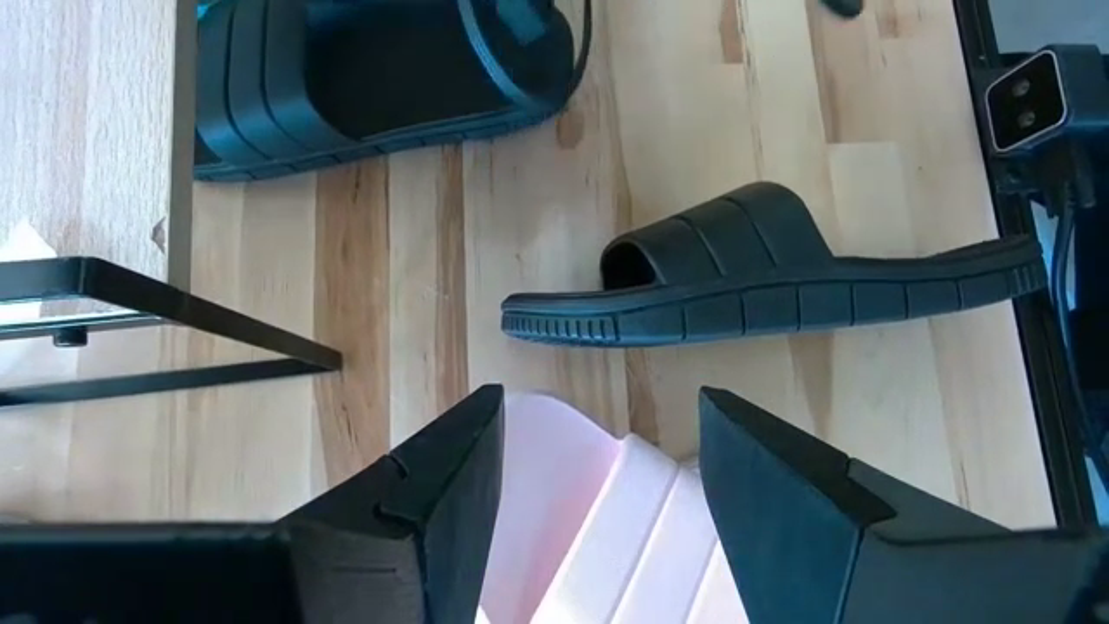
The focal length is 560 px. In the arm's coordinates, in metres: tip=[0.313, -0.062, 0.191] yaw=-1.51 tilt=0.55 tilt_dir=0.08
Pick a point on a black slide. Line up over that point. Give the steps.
Black slide: at (730, 271)
Going straight down, the gripper lands at: (582, 427)
Error right in the picture ~ 0.057 m
Error up in the picture ~ 0.060 m
Picture right, in the arm's axes = (cos(yaw), sin(yaw)) = (cos(-1.51), sin(-1.51)) = (0.061, -0.998)
Picture up, in the arm's axes = (-sin(yaw), cos(yaw)) = (0.998, 0.061)
Move = error right * picture right + error up * picture up = 0.057 * (0.061, -0.998) + 0.060 * (0.998, 0.061) = (0.063, -0.053) m
Goal = tip + move = (0.313, -0.062) + (0.063, -0.053) = (0.376, -0.115) m
Length of the move = sqrt(0.063**2 + (-0.053)**2) = 0.082 m
Lined up to begin with (within 0.02 m)? 0.082 >= 0.02, so no
